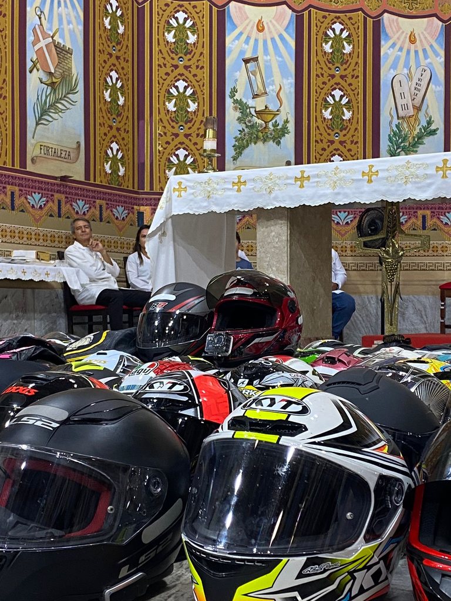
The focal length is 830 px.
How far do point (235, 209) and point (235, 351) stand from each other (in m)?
2.03

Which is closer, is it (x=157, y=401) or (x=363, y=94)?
(x=157, y=401)

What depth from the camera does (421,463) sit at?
6.69 feet

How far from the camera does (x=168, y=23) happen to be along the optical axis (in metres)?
10.9

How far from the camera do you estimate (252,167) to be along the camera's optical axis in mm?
10914

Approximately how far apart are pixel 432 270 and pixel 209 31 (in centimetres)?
431

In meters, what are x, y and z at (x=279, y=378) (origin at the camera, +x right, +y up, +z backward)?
(0.20, -0.28, -3.00)

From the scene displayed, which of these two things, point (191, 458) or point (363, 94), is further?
point (363, 94)

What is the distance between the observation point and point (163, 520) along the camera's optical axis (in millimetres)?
2250

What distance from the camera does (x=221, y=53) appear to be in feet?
36.0

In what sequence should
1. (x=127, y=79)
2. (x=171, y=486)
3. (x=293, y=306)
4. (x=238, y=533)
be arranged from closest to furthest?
(x=238, y=533)
(x=171, y=486)
(x=293, y=306)
(x=127, y=79)

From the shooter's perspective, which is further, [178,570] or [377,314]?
[377,314]

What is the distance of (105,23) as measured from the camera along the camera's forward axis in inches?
409

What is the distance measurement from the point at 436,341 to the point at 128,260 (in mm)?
4736

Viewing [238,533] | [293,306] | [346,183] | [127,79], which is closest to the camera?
[238,533]

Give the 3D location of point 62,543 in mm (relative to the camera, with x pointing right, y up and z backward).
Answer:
(-397, -594, -2014)

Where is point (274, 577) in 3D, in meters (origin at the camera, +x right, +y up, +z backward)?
(0.11, -0.64, -1.90)

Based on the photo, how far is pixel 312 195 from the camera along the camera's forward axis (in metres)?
5.88

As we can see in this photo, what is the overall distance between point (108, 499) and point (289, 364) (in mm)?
1664

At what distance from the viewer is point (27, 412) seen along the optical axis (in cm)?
218

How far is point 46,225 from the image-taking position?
959 cm

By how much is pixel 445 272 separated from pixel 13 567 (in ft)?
31.3

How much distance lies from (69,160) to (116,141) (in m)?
0.93
